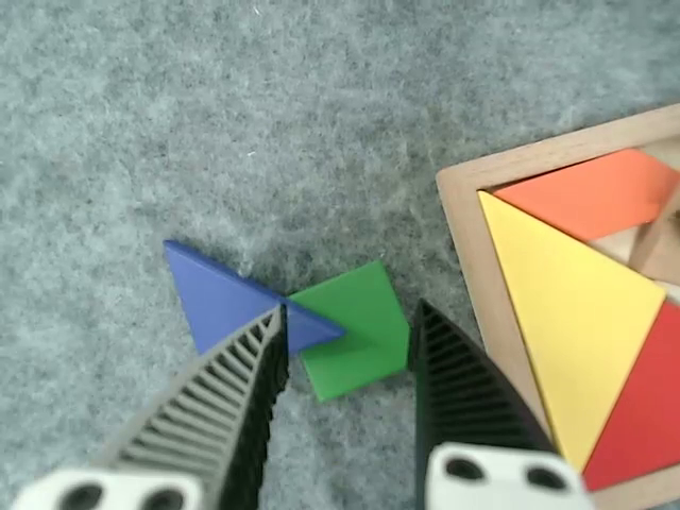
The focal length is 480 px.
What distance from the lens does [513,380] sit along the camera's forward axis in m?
0.156

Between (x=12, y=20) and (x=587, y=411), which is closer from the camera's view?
(x=587, y=411)

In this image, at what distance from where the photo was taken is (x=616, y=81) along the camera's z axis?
0.172 m

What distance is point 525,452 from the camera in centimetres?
7.9

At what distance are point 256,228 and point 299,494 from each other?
90mm

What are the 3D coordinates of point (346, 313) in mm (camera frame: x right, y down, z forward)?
(3, 19, 153)

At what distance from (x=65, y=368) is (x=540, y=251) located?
163 millimetres

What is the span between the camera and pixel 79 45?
0.568ft

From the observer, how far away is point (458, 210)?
16.0 cm

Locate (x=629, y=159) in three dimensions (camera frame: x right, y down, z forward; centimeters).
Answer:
(9.7, -3.2, 16.0)

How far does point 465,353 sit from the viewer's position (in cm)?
10.8

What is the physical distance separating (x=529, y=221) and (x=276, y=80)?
0.328 ft

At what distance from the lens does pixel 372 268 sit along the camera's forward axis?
155mm

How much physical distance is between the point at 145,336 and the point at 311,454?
69 mm

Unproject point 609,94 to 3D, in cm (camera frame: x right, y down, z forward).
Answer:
(9.7, -5.8, 17.2)

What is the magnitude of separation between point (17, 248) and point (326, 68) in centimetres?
12.5

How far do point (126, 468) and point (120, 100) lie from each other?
138 millimetres

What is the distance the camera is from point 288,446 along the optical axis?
16.1 cm

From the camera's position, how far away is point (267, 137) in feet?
0.557

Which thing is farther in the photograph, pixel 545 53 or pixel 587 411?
pixel 545 53
